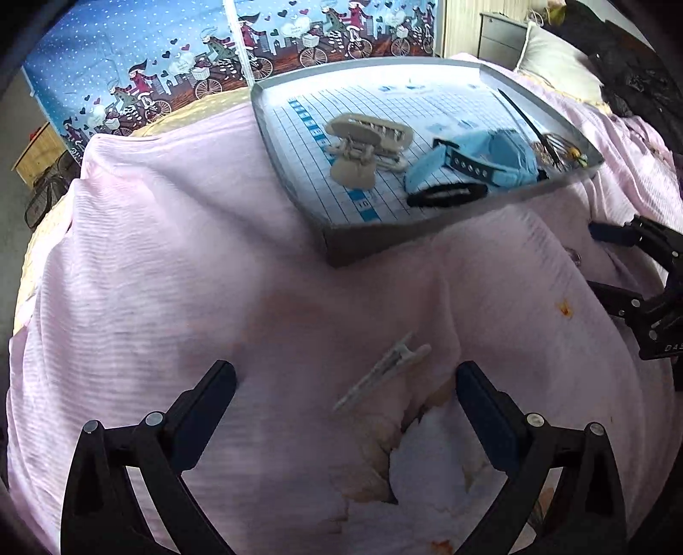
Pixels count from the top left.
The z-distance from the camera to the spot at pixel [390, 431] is 0.10 m.
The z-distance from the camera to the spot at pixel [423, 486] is 0.07 m.
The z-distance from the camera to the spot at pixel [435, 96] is 0.24 m.
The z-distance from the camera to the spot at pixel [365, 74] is 0.25 m.
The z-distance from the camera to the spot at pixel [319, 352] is 0.11 m.
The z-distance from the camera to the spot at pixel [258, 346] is 0.11 m.
